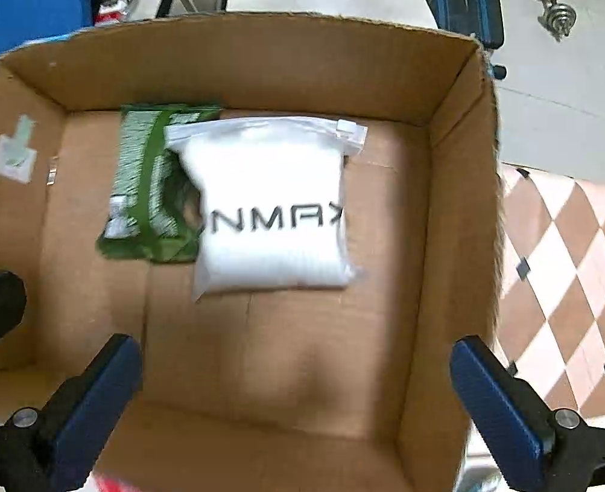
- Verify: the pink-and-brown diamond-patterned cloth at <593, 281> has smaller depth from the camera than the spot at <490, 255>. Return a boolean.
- false
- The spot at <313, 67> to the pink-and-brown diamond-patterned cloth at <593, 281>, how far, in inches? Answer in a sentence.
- distance from the spot at <313, 67> to the pink-and-brown diamond-patterned cloth at <593, 281> is roughly 11.0 inches
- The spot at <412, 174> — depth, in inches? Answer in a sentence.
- The z-distance from the camera to the spot at <412, 174> is 9.7 inches.
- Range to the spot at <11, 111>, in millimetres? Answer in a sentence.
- The spot at <11, 111> appears at a camera distance of 206 millimetres.
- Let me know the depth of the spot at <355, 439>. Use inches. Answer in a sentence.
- Measured from the camera, the spot at <355, 439> is 9.2 inches away.
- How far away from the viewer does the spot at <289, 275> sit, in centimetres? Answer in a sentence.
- In camera coordinates, the spot at <289, 275> has a depth of 20.6 centimetres.
